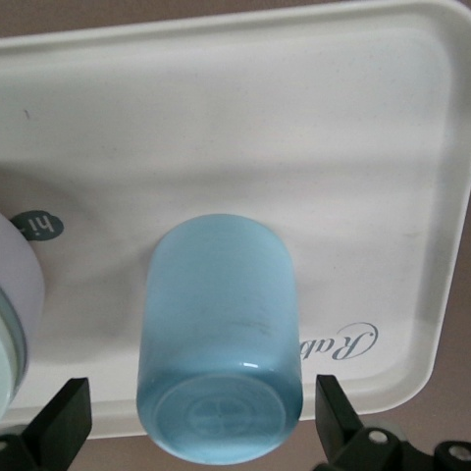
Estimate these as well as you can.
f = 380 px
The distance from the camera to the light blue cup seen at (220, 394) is 11.8 cm.
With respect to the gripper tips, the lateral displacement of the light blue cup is 0.8 cm to the right.
